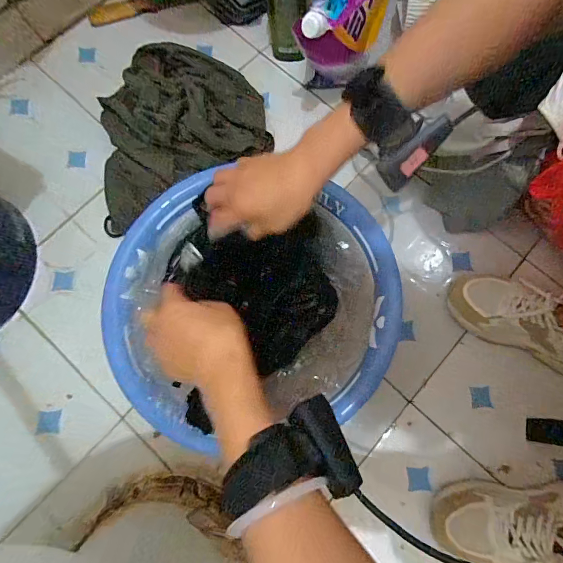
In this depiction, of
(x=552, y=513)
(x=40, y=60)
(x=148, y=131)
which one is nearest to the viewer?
(x=552, y=513)

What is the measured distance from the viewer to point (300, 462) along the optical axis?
0.236 m

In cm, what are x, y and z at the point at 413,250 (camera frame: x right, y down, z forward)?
(23.1, -5.4, 59.1)

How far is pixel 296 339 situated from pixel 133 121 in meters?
0.396

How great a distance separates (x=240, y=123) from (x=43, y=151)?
1.143 ft

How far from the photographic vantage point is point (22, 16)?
667mm

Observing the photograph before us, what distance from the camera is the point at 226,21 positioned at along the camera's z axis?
27.66 inches

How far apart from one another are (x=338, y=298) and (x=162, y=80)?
1.408 feet

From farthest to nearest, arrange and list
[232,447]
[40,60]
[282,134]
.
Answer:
1. [40,60]
2. [282,134]
3. [232,447]

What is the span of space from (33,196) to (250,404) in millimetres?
597

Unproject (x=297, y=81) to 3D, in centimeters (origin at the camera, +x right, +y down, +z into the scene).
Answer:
(3.6, -37.0, 65.9)

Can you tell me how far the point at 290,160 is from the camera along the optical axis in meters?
0.314

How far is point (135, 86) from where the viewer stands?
0.577 metres

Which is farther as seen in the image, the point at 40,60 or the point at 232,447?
the point at 40,60

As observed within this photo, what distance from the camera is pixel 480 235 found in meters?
0.552

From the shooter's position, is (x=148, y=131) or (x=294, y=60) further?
(x=294, y=60)

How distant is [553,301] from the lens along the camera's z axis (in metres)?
0.439

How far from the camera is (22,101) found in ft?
2.290

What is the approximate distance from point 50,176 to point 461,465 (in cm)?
79.9

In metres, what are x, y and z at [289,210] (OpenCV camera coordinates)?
(0.010, -0.064, 0.321)

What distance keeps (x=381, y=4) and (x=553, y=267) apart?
0.496 meters

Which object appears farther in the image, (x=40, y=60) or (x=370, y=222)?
(x=40, y=60)

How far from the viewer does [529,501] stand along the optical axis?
0.405 meters
